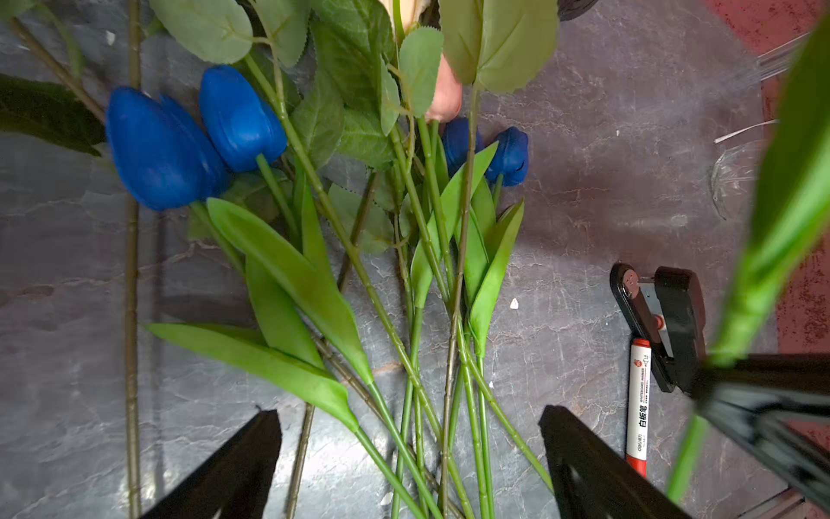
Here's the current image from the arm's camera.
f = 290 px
Q: If you want to line up with the blue tulip at x=171, y=168, is it a left or a right move?
[A] left [B] right
A: A
Q: the pale pink rose at x=445, y=107 relative to the jaws, all three axes please
[A] left by 0.9 in, up by 3.3 in, forward by 6.2 in [B] right by 0.9 in, up by 3.3 in, forward by 6.2 in [C] right by 0.9 in, down by 3.3 in, forward by 6.2 in [D] left by 0.9 in, down by 3.3 in, forward by 6.2 in
A: B
Q: How far must you still advance to be level with the blue tulip at x=171, y=168?
[A] 1.0 in [B] 2.1 in [C] 0.2 in [D] 0.5 in
A: B
Q: How far does the stem at x=197, y=206 sit to either side of the jaws?
[A] right by 3.7 in [B] left by 3.7 in
A: B
Q: Would you say the end effector should go up or down, in its camera view, to point directly at the blue tulip at x=171, y=168?
[A] down [B] up
A: B
